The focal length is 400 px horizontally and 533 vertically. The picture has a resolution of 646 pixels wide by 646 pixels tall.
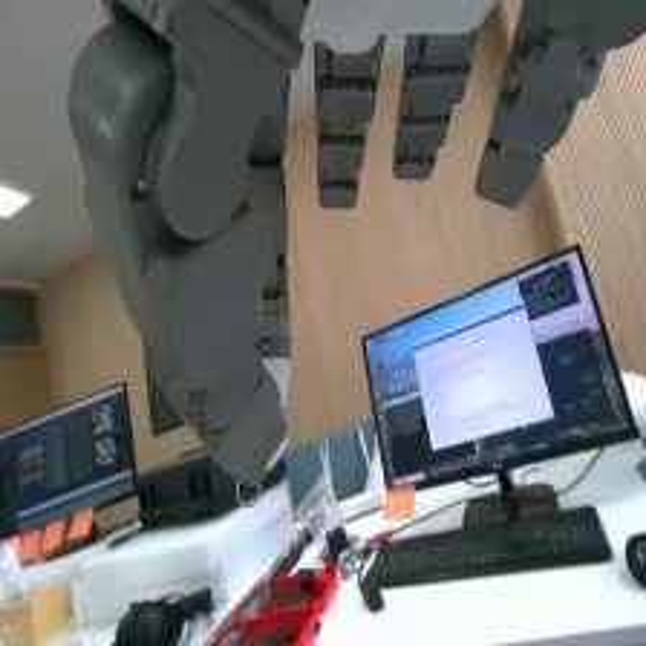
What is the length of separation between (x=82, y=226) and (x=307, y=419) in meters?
2.510

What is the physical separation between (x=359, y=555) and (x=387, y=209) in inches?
82.78

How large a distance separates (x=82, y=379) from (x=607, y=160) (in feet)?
14.753

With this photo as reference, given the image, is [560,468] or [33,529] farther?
[33,529]

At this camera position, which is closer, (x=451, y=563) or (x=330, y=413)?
(x=451, y=563)

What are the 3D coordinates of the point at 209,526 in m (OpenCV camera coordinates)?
(-0.313, 0.408, 1.041)

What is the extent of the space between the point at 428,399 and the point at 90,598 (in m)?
1.024

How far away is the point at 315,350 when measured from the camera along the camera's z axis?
289.5 centimetres

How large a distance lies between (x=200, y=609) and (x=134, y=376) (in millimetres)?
3156

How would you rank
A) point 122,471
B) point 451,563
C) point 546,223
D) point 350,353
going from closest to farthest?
point 451,563
point 122,471
point 546,223
point 350,353

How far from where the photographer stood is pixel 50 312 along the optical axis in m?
4.135

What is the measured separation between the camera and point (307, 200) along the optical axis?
297.0 centimetres

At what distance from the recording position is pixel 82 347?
155.25 inches

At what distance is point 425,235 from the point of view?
2653mm

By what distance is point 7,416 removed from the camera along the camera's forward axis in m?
3.742

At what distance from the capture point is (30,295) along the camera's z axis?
13.771 feet

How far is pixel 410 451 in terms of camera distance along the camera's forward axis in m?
0.979

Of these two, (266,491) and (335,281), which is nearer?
(266,491)

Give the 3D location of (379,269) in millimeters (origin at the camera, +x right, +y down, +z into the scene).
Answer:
(361, -273, 2753)

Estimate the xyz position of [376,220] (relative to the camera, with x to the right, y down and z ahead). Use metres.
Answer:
(0.344, -0.535, 2.777)

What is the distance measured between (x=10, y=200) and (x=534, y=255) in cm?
376.9

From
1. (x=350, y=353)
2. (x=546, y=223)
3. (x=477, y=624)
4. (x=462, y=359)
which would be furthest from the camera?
(x=350, y=353)

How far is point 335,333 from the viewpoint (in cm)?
284.6
